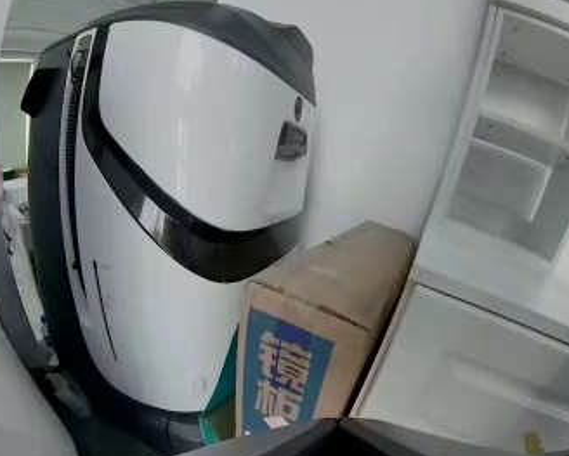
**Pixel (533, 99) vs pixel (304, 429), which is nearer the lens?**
Pixel (304, 429)

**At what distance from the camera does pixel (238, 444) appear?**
0.071 metres

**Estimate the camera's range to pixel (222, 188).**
0.451 metres

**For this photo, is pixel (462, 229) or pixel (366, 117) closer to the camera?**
Pixel (462, 229)

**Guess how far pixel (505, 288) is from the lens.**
0.197 metres

